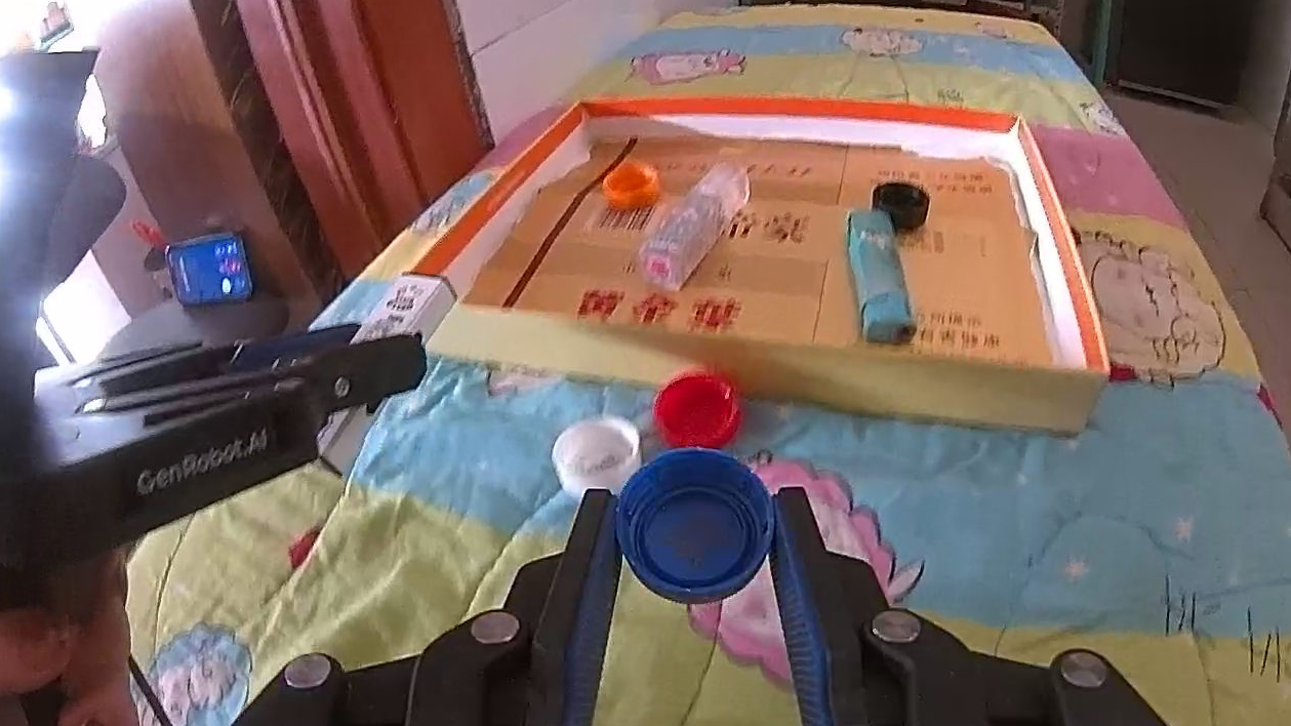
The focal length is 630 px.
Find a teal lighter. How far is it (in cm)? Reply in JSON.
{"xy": [872, 245], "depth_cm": 27.9}
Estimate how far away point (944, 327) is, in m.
0.26
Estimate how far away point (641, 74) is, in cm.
55.9
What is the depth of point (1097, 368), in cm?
18.7
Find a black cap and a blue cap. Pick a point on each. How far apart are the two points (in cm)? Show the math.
Black cap: at (906, 203), depth: about 30.2 cm
Blue cap: at (695, 514), depth: about 12.0 cm
Difference in the image plane: about 14.9 cm
Depth difference = 30.2 - 12.0 = 18.2 cm
Straight-line distance = sqrt(difference in the image plane^2 + depth difference^2) = sqrt(14.9^2 + 18.2^2) = 23.5 cm
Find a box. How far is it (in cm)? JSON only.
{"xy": [541, 264], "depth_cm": 32.0}
